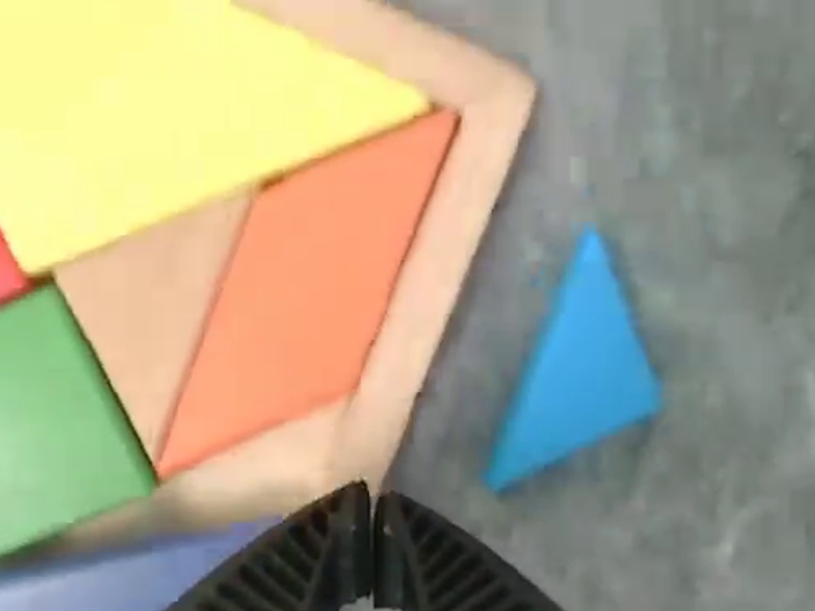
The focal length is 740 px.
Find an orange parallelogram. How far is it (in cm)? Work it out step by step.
Location: (314, 293)
Endpoints: (228, 264), (380, 322)
Apparent size = √((380 - 228)² + (322 - 264)²) = 163 px
Physical size ≈ 2.6 cm
Distance = focal length × physical size / apparent size = 740 × 2.6 / 163 = 11.8 cm
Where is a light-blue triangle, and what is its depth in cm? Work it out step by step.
Location: (577, 368)
Endpoints: (533, 354), (659, 406)
Apparent size = √((659 - 533)² + (406 - 354)²) = 136 px
Physical size ≈ 2.4 cm
Distance = focal length × physical size / apparent size = 740 × 2.4 / 136 = 13.1 cm
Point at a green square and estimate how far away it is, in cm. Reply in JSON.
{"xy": [7, 425], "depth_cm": 11.7}
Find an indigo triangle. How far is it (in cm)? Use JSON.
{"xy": [72, 605], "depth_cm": 11.7}
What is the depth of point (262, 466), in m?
0.13
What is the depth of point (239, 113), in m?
0.11
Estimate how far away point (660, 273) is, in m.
0.14
